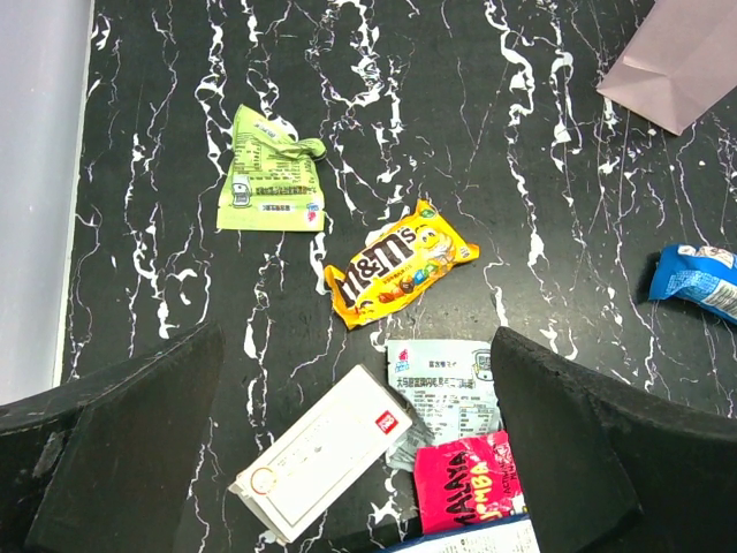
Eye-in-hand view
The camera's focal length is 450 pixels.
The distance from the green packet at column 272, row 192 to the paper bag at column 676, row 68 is 33.1 cm.
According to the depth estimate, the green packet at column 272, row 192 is 36.7 cm from the camera.
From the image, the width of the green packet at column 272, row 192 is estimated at 7.0 cm.
